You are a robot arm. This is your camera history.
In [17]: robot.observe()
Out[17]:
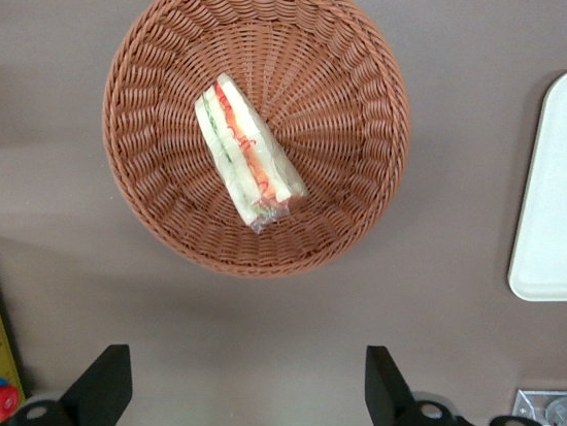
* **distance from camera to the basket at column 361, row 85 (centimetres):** 39.6
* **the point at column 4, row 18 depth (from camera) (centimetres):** 40.7
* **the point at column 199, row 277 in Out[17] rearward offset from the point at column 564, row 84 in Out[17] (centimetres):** 9.9
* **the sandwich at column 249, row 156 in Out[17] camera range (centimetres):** 34.4
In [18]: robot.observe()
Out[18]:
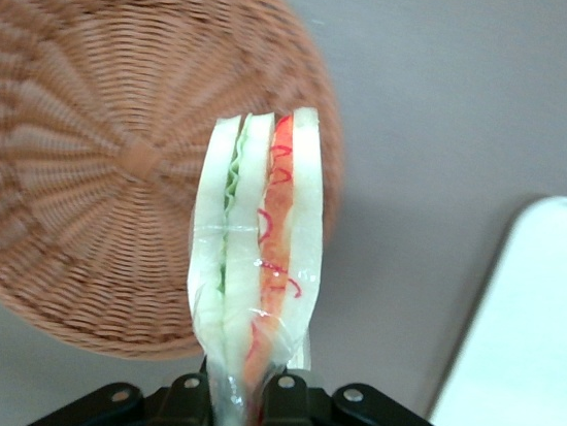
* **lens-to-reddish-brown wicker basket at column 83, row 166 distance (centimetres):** 31.4
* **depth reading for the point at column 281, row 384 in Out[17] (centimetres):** 55.7
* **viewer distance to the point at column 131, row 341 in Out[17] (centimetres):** 54.2
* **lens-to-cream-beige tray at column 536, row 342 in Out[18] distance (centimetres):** 34.0
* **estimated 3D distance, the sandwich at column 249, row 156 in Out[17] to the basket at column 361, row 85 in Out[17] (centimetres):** 14.1
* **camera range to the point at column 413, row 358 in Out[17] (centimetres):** 53.2
